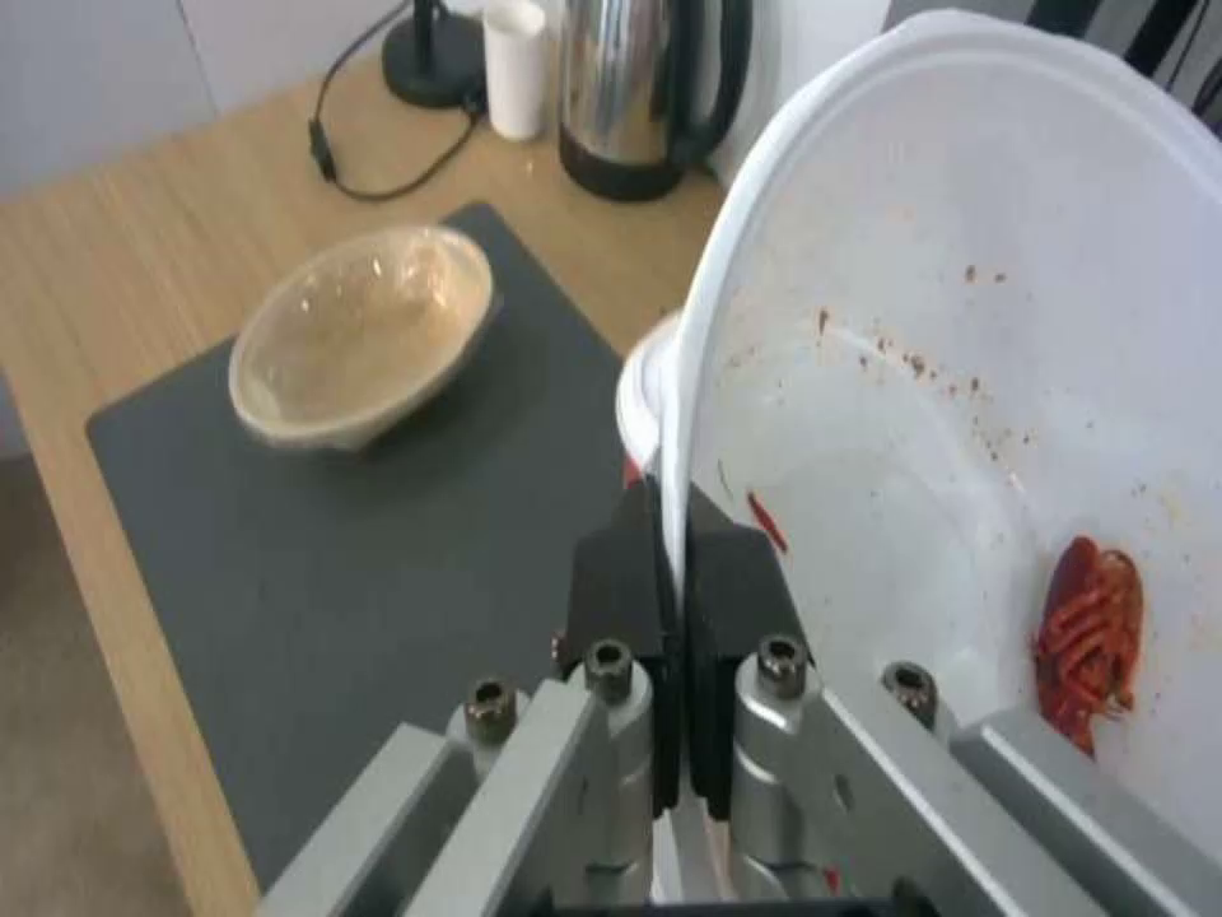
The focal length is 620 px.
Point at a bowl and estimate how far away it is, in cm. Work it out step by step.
Position in the image: (376, 322)
Endpoints: (308, 261), (413, 409)
Apparent size = √((413 − 308)² + (409 − 261)²) = 181 px
Actual size ≈ 15.0 cm
Depth = focal length × actual size / apparent size = 620 × 15.0 / 181 = 51.4 cm
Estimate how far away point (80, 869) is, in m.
0.997
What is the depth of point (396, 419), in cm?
50.3
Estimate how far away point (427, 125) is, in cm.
73.5
